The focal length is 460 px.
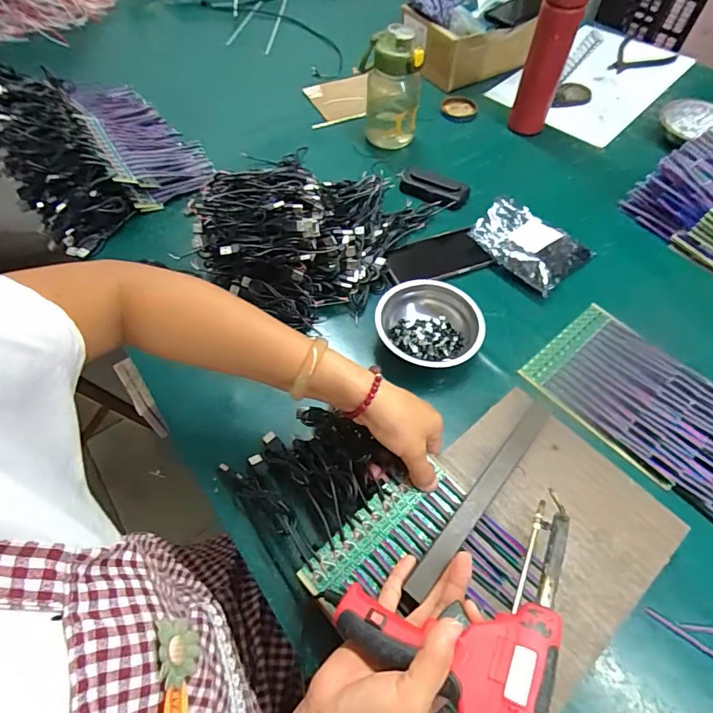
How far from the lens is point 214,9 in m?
1.068

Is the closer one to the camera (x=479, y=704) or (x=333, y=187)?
(x=479, y=704)

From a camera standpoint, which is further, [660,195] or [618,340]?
[660,195]

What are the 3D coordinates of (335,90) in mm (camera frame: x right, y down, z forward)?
(-43, -537, 931)

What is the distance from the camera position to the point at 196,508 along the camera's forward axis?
1.196 metres

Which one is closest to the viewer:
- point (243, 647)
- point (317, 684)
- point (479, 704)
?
point (479, 704)

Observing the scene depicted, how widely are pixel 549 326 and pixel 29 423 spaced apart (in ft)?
1.836

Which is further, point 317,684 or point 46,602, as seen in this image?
point 317,684

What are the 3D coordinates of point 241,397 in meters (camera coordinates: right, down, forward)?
(-0.130, 0.046, 0.520)

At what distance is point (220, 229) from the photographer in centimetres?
54.8

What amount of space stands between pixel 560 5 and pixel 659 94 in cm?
36.9

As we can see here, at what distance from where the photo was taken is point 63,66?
96.0 cm

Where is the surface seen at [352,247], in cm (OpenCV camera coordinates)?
(-0.5, -14.6, 61.8)

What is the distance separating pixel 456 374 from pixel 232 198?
1.170ft

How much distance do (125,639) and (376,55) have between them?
0.793m

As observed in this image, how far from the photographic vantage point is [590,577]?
15.88 inches

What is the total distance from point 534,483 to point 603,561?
0.277 ft

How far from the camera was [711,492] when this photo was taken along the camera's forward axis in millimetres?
474

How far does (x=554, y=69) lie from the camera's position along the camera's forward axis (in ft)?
2.446

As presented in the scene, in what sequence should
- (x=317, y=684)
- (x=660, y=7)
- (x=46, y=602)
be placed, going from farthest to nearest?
(x=660, y=7) → (x=317, y=684) → (x=46, y=602)

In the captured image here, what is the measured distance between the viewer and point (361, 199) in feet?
2.273

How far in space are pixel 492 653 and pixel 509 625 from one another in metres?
0.023

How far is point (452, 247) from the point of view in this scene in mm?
668
